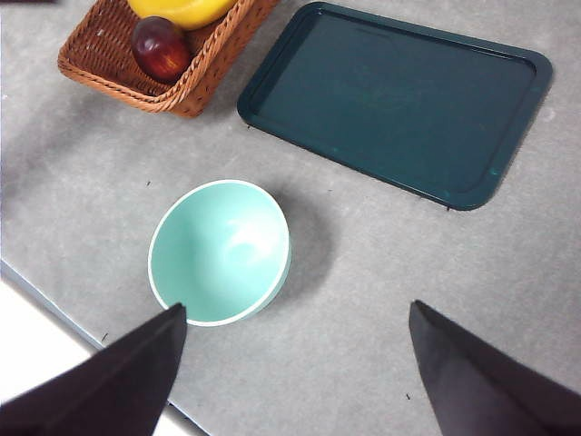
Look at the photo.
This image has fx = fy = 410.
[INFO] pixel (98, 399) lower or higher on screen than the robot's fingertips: lower
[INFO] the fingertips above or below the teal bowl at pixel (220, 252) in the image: below
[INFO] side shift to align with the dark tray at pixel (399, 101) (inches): right 3.8
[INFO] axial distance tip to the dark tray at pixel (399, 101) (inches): 11.7
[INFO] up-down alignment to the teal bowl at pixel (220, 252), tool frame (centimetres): down 9.7
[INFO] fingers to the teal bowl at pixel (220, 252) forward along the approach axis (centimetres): 24.0
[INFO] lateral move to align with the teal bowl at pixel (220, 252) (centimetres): left 7.3
